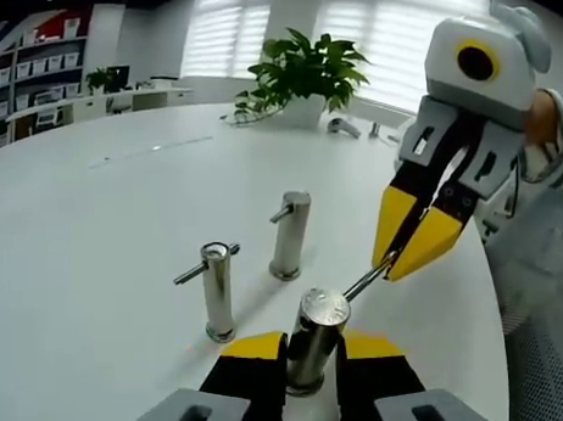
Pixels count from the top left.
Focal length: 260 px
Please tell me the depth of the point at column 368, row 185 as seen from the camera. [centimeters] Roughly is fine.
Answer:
around 43 cm
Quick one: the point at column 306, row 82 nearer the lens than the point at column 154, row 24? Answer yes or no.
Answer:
yes
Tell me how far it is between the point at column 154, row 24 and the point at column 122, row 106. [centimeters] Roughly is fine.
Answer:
around 189 cm
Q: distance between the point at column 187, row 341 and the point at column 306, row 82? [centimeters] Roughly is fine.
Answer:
around 81 cm
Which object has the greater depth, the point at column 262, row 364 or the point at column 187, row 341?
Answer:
the point at column 187, row 341
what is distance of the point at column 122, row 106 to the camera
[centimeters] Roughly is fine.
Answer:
around 367 cm
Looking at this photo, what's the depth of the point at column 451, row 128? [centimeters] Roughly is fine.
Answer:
around 14 cm
